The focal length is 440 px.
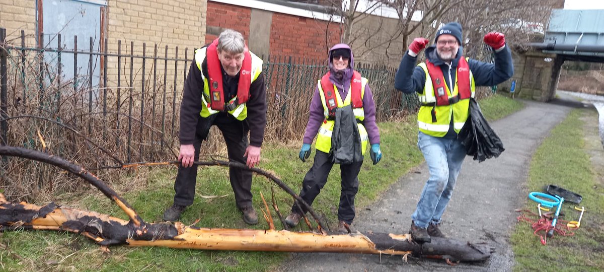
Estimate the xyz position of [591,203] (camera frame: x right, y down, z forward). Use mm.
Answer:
(3871, 906, 5934)

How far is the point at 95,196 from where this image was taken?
420 cm

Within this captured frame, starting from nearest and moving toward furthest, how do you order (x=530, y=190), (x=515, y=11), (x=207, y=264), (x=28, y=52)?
(x=207, y=264) → (x=28, y=52) → (x=530, y=190) → (x=515, y=11)

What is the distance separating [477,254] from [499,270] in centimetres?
21

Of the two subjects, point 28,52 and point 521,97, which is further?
point 521,97

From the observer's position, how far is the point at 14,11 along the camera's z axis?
666 cm

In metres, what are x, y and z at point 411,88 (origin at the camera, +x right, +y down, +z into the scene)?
(0.91, -0.39, 3.70)

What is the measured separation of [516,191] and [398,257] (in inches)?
132

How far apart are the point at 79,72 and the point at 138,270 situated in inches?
106

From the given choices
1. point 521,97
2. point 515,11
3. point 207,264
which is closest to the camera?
point 207,264

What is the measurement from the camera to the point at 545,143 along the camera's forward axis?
36.3 ft

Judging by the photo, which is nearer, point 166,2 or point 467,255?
point 467,255

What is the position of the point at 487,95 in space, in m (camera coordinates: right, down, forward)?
(8.99, -1.96, 21.48)

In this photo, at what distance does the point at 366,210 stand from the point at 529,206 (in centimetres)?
220

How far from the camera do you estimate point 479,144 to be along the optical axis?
12.2 feet

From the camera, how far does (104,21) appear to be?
26.0ft

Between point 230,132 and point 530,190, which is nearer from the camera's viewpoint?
point 230,132

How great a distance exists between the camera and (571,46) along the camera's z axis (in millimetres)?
25391

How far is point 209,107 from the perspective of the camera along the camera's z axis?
3637 mm

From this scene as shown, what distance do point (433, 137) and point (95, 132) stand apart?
3334 millimetres

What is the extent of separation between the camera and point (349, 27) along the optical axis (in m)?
9.47

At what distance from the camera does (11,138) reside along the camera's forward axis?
394cm

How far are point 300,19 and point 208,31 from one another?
2.77 m
